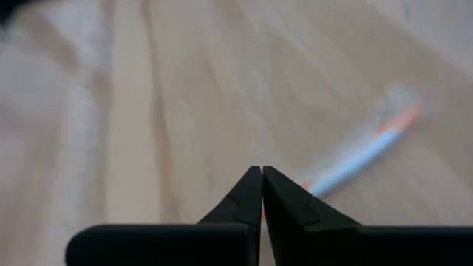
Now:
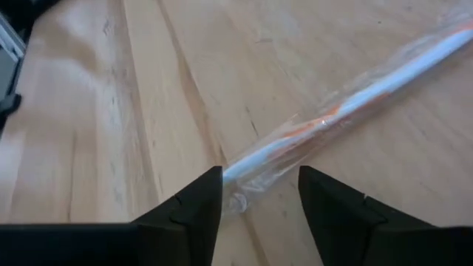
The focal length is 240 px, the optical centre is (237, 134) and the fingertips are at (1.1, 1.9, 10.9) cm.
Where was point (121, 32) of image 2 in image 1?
[105, 48]
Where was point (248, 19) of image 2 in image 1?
[226, 71]
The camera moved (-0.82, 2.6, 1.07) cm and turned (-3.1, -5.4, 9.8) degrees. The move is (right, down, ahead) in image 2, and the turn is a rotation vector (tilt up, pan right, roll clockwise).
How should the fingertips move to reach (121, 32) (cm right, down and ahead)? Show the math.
Match in image 1: (105, 48)
Lens distortion: small
Corrected for the turn = (105, 48) rotated by (3.1, 5.4, -9.8) degrees = (118, 59)
Disparity in y = 59 - 32 = 27 px
Pixels from centre = 59 - 134 = -75 px
Depth = (focal length * move down - pixels from centre * move ahead) / disparity = (240 * 2.6 - (-75) * 1.07) / 27 = (624 - (-80.25)) / 27 = 704.25 / 27 = 26.1 cm
Right of the camera ≈ -12.8 cm
Down from the camera ≈ -11.2 cm
Offset = (right, down, depth) - fingertips = (-12.8, -11.2, 26.1) - (1.1, 1.9, 10.9) = (-13.9, -13.1, 15.2) cm
Between the fingers? no
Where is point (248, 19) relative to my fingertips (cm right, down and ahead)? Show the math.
Match in image 1: (226, 71)
Lens distortion: small
Corrected for the turn = (226, 71) rotated by (3.1, 5.4, -9.8) degrees = (237, 58)
Disparity in y = 58 - 19 = 39 px
Pixels from centre = 58 - 134 = -76 px
Depth = (focal length * move down - pixels from centre * move ahead) / disparity = (240 * 2.6 - (-76) * 1.07) / 39 = (624 - (-81.32)) / 39 = 705.32 / 39 = 18.1 cm
Right of the camera = (x - centre x) * depth / focal length = (248 - 237) * 18.1 / 240 = 0.8 cm
Down from the camera = (y - centre y) * depth / focal length = (19 - 134) * 18.1 / 240 = -8.7 cm
Offset = (right, down, depth) - fingertips = (0.8, -8.7, 18.1) - (1.1, 1.9, 10.9) = (-0.3, -10.6, 7.2) cm
Between the fingers? no
